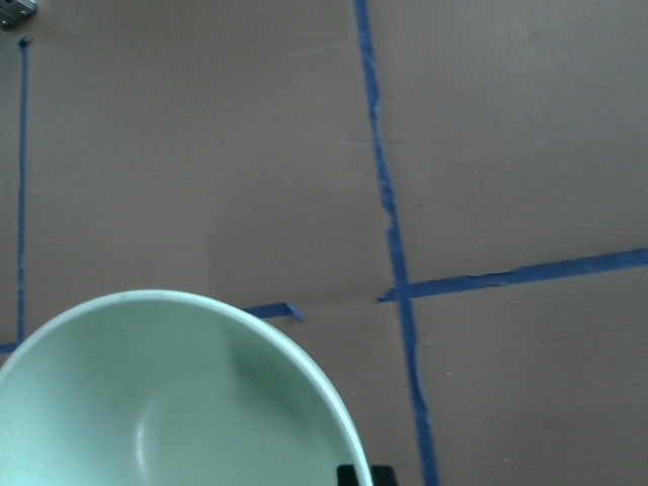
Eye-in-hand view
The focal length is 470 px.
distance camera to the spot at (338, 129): 14.4 inches
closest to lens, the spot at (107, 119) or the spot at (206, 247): the spot at (206, 247)
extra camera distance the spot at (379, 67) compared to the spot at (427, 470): 2.2 inches
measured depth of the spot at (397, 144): 13.6 inches
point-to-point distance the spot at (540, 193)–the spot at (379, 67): 6.0 inches
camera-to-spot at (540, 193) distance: 11.9 inches
